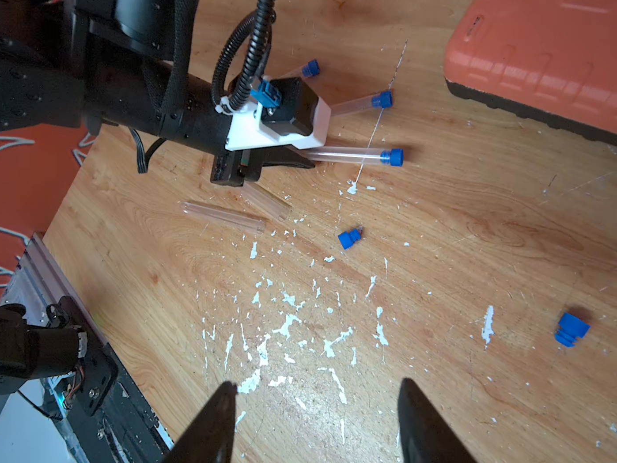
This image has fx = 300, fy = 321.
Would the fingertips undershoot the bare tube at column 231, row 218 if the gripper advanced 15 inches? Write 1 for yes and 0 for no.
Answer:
0
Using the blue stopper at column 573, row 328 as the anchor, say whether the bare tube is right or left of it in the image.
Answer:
left
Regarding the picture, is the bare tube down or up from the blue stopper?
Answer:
up
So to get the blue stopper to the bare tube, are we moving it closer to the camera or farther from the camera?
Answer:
farther
